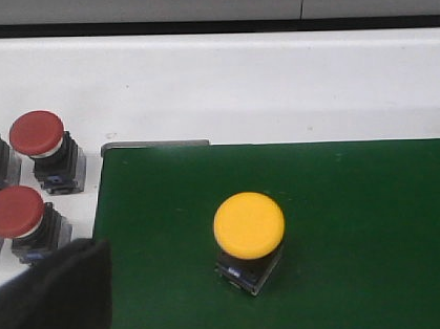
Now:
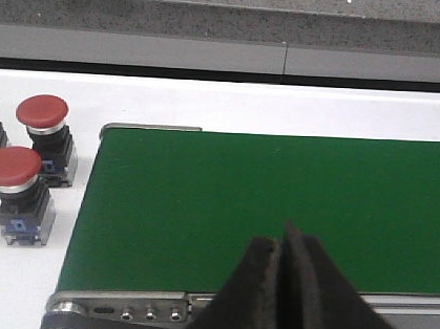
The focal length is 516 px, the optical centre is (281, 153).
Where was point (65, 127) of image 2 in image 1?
[65, 137]
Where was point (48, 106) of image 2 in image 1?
[43, 126]
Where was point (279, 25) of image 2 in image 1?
out of view
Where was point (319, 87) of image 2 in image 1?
[342, 31]
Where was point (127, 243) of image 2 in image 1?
[141, 300]
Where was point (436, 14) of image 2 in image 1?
out of view
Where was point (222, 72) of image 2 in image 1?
[230, 23]
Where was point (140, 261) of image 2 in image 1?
[155, 321]
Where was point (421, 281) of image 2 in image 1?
out of view
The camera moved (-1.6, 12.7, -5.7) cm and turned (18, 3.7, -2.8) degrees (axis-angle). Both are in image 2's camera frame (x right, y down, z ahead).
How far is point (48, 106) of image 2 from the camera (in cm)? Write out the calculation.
In image 1: (43, 126)
Lens distortion: small
Without the rotation = (43, 126) rotated by (-18, -3.7, 2.8) degrees = (-9, 280)
Shift in y = 280 - 106 = 174 px
Pixels from centre = 280 - 153 = 127 px
Depth = (focal length * move down - pixels from centre * move ahead) / shift = (516 * 12.7 - 127 * (-5.7)) / 174 = (6553.2 - (-723.9)) / 174 = 7277.1 / 174 = 41.8 cm
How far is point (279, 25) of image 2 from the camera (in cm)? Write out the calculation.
In image 1: out of view, so can't triangulate
Depth ≈ 54.8 cm
